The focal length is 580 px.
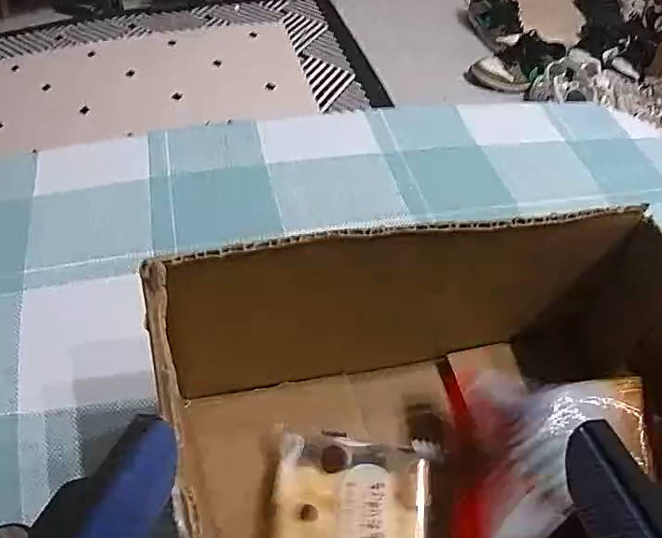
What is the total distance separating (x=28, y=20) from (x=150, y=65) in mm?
488

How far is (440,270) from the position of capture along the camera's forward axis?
21.5 cm

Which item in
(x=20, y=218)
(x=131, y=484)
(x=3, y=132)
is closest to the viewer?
(x=131, y=484)

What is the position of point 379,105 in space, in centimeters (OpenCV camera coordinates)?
(9.6, -33.7, 115.3)

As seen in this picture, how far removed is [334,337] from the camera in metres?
0.236

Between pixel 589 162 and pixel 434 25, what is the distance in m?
1.149

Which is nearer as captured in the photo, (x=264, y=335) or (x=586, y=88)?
(x=264, y=335)

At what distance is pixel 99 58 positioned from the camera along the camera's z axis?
1209 millimetres

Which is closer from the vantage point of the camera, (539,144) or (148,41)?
(539,144)

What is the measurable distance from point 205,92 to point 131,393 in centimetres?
100.7

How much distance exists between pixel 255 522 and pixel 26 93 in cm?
121.6

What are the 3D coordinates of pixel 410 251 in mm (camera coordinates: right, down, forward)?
(28, -6, 202)

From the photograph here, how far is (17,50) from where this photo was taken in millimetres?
1213

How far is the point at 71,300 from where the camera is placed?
0.277 m

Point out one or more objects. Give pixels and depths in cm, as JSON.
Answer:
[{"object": "cream biscuit packet", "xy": [354, 532], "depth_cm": 19.9}, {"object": "open cardboard box", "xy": [387, 281], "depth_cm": 21.3}]

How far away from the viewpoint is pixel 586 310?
0.854 feet

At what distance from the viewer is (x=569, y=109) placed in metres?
0.452

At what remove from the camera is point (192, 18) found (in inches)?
52.56
